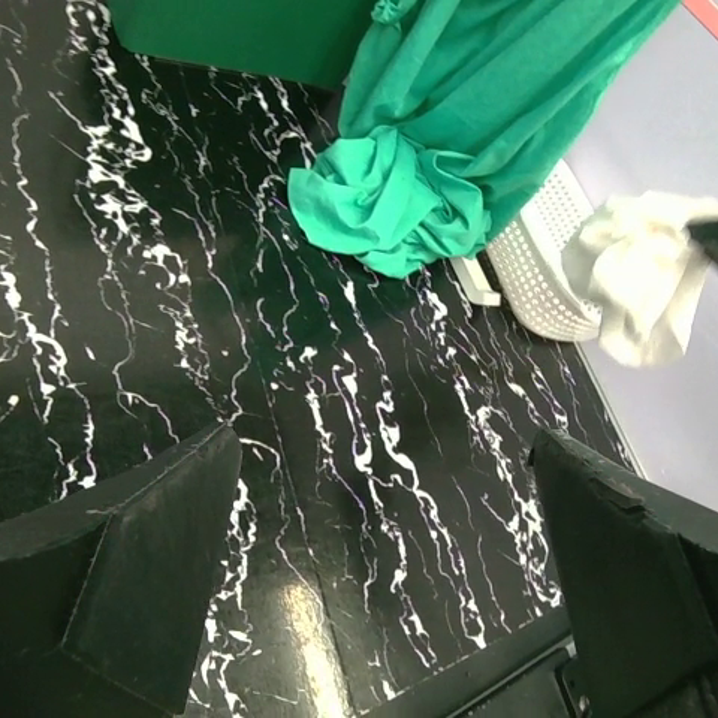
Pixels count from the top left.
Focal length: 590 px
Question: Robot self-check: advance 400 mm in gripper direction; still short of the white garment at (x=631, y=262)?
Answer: no

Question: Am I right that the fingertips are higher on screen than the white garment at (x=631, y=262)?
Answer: no

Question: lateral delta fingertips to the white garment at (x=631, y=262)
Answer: right 210 mm

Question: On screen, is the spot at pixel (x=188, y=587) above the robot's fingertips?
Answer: no

